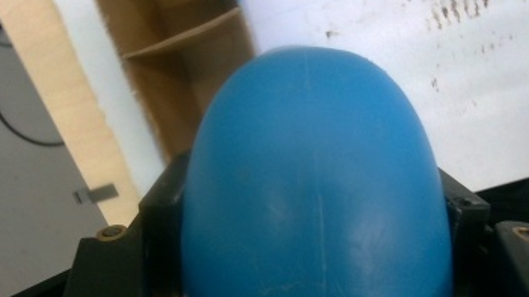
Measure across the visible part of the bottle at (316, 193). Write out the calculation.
Physical span ≈ 6.1 cm
Edge pixels: (184, 193), (443, 193)
Span in the image = 443 − 184 = 259 px
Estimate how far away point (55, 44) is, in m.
0.420
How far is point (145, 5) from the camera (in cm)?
32.9
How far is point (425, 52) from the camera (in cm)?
39.2
